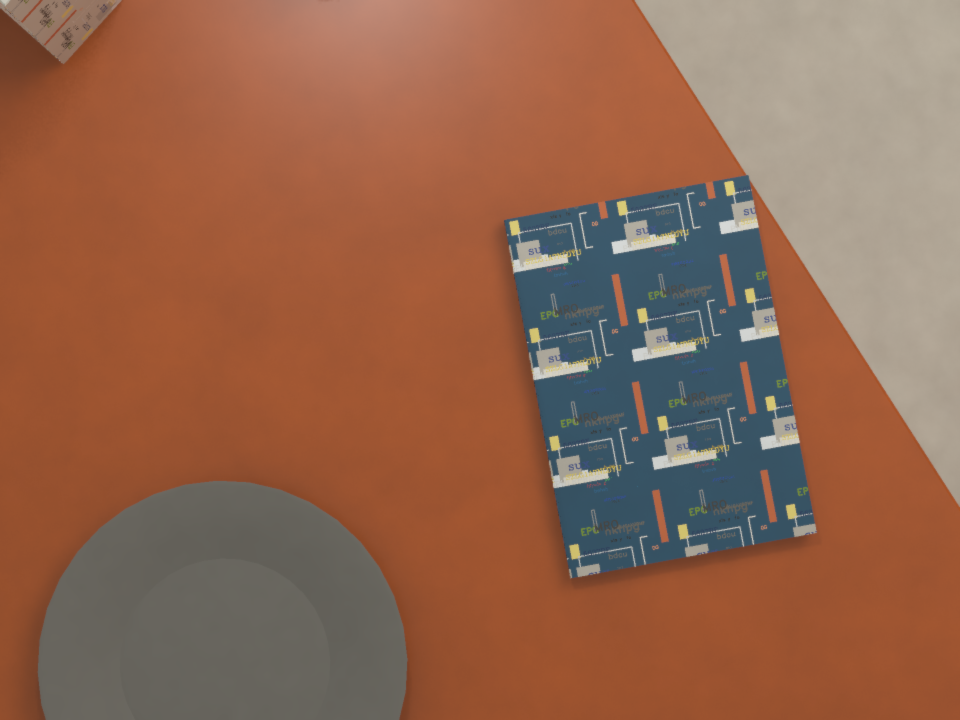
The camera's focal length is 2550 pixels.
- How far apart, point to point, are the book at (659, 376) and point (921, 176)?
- The direct distance between the book at (659, 376) and point (921, 176) works out to 2.8 feet.
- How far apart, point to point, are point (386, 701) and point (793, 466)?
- The direct distance between point (386, 701) and point (793, 466) works out to 1.0 feet.
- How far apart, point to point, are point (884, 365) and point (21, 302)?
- The direct distance between point (884, 365) and point (21, 302) works out to 3.4 feet.
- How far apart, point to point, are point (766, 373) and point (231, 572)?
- The direct distance between point (766, 373) and point (231, 572) works out to 1.2 feet.
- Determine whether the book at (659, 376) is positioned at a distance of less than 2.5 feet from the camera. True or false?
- False.
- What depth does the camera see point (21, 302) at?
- The camera is separated from point (21, 302) by 5.5 feet.
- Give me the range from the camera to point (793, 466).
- Relative to the camera, point (793, 466) sits at a depth of 5.5 feet.
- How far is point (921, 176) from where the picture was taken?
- From the look of it, point (921, 176) is 8.0 feet from the camera.
